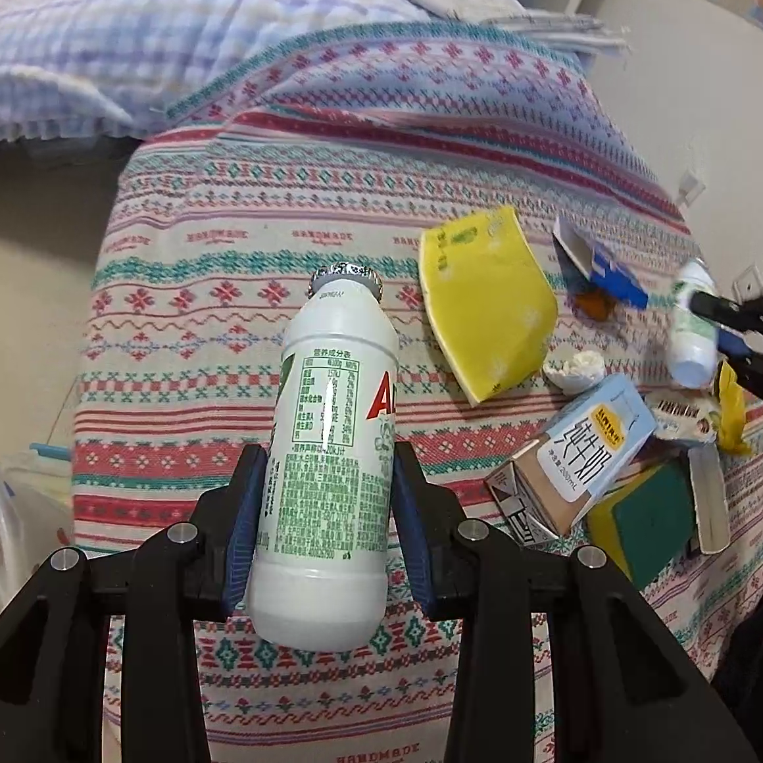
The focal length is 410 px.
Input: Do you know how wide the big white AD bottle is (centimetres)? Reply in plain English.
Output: It measures about 3 cm.
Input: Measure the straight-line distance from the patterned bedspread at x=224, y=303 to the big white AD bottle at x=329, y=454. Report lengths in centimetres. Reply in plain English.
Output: roughly 16 cm
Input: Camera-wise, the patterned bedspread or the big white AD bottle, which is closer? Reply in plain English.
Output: The big white AD bottle is closer.
